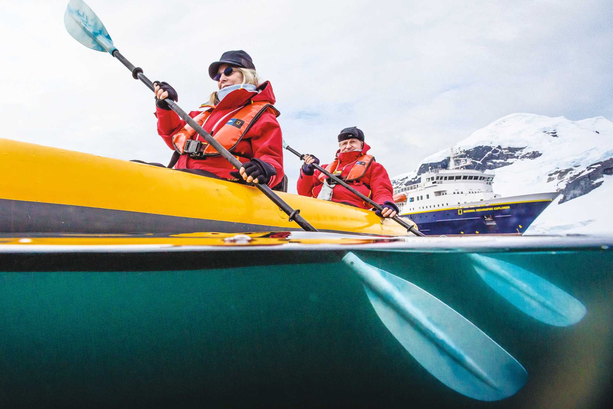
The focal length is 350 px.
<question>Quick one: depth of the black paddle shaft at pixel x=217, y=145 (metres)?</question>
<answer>1.411</answer>
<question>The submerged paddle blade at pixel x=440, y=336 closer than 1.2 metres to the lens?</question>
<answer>yes</answer>
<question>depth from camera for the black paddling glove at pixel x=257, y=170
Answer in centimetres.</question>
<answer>133.1</answer>
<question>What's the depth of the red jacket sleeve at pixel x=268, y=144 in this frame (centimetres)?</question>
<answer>155.2</answer>
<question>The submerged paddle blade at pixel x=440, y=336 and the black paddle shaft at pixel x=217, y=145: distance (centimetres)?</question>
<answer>107.3</answer>
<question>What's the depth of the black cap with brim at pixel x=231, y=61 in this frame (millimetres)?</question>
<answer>1795</answer>
